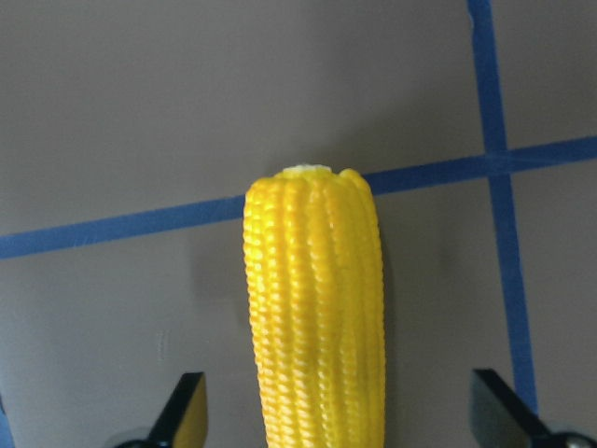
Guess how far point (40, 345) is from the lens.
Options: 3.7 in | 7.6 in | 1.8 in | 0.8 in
7.6 in
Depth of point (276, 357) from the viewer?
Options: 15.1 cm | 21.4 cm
15.1 cm
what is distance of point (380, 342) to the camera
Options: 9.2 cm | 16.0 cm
16.0 cm
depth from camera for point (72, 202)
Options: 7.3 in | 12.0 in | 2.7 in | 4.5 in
7.3 in
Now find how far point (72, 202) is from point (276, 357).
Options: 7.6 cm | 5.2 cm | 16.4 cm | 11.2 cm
11.2 cm
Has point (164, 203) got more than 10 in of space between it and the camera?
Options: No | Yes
No
